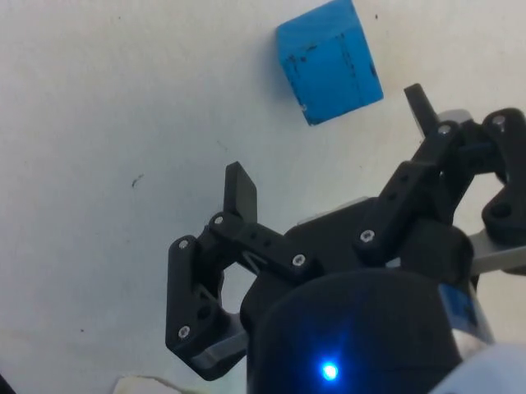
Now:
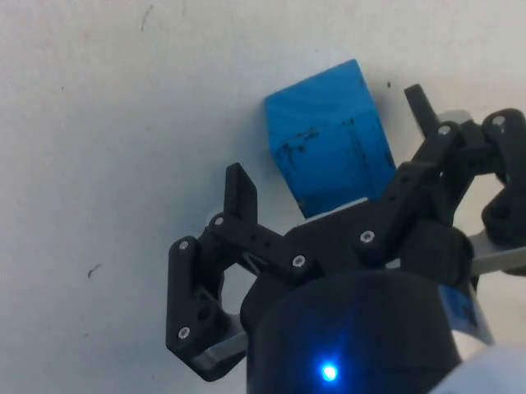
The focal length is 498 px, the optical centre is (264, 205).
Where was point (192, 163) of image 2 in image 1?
[218, 85]
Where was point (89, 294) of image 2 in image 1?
[131, 203]
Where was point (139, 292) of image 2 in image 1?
[172, 203]
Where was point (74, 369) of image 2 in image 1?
[116, 275]
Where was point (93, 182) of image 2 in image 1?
[139, 101]
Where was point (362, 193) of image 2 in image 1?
[352, 99]
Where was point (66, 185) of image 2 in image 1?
[117, 103]
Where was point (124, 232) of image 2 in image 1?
[162, 147]
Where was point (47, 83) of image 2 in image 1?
[107, 14]
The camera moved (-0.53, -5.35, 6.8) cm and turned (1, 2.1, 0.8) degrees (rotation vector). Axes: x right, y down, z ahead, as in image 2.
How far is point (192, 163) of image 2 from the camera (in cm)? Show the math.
In image 1: (218, 85)
Lens distortion: small
Corrected for the turn = (218, 85) rotated by (-1, -2.1, -0.8) degrees = (198, 94)
Shift in y = 94 - 163 = -69 px
Pixels from centre = 94 - 205 = -111 px
Depth = (focal length * move down - pixels from centre * move ahead) / shift = (498 * (-5.35) - (-111) * 6.8) / (-69) = (-2664.3 - (-754.8)) / (-69) = -1909.5 / (-69) = 27.7 cm
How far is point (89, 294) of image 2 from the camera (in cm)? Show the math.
In image 1: (131, 203)
Lens distortion: small
Corrected for the turn = (131, 203) rotated by (-1, -2.1, -0.8) degrees = (111, 214)
Shift in y = 214 - 294 = -80 px
Pixels from centre = 214 - 205 = 9 px
Depth = (focal length * move down - pixels from centre * move ahead) / shift = (498 * (-5.35) - 9 * 6.8) / (-80) = (-2664.3 - 61.2) / (-80) = -2725.5 / (-80) = 34.1 cm
